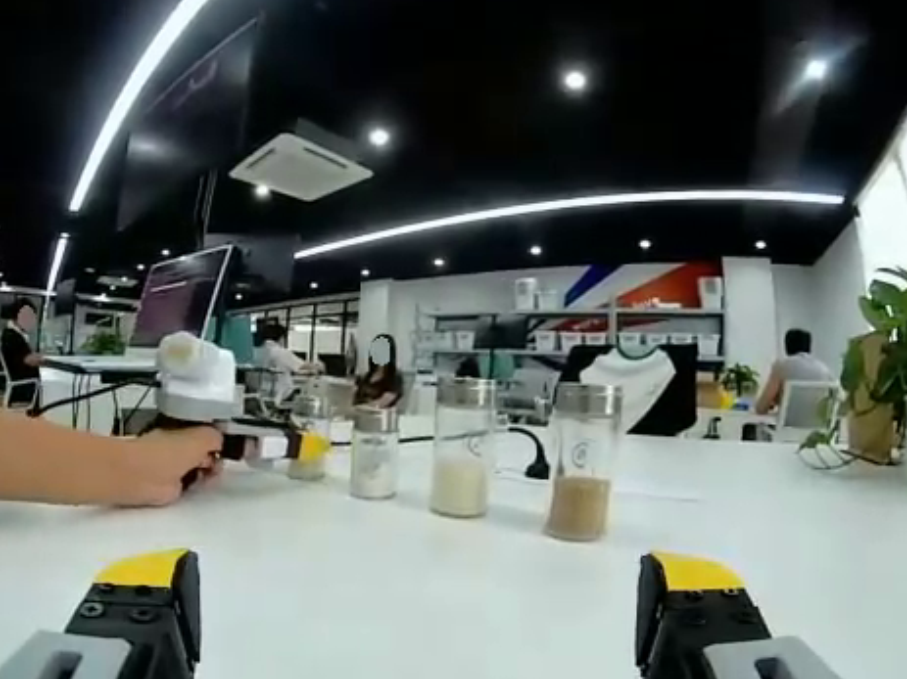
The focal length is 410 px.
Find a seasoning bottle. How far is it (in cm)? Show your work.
Pixel: (465, 451)
Endpoints: (433, 446), (494, 449)
Size in the image = sqrt((494 - 433)**2 + (449 - 446)**2) = 61 px
Physical size ~ 5.1 cm
Distance from the camera = focal length * physical size / size in the image = 410 * 5.1 / 61 = 34.3 cm
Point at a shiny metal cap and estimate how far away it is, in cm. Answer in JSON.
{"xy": [586, 402], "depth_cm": 28.4}
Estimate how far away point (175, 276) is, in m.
0.78
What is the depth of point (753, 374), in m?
2.25
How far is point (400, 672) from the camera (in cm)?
13.5
